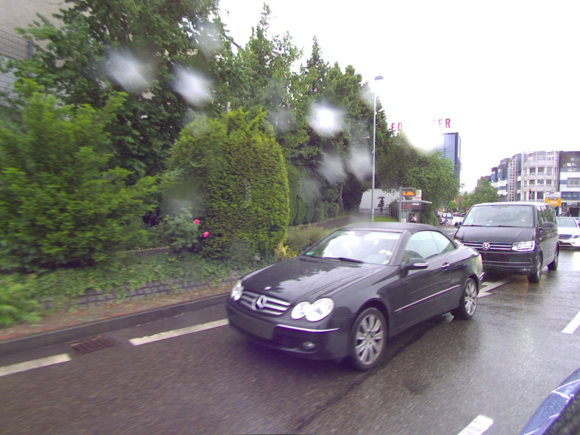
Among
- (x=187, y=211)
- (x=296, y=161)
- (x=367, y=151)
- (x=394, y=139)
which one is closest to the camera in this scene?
(x=187, y=211)

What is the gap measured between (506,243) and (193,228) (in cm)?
709

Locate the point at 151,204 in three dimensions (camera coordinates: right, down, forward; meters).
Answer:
(-2.49, -0.23, 6.38)

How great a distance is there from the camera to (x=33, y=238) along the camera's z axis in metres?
5.15

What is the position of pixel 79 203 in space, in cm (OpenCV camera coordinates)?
(-326, -22, 546)

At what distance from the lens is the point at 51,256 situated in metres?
5.36

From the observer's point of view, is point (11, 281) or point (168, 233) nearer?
point (11, 281)

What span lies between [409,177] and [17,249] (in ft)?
109

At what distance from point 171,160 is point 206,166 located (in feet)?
3.76

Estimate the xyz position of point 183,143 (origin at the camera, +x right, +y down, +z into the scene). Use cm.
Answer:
(-231, -156, 773)

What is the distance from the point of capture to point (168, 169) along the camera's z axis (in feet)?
25.9

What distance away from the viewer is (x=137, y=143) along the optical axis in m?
12.0

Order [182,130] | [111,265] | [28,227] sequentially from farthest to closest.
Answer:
[182,130] → [111,265] → [28,227]

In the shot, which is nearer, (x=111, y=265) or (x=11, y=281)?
(x=11, y=281)

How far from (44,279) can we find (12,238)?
721mm

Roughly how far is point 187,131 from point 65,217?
3457mm

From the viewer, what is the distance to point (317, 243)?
5227mm

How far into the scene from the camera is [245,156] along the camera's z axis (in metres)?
7.68

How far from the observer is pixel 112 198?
5.98 m

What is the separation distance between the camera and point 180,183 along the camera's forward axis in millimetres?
7443

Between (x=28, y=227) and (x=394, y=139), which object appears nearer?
(x=28, y=227)

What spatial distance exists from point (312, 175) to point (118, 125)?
18.9 meters

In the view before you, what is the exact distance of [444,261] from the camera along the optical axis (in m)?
4.87
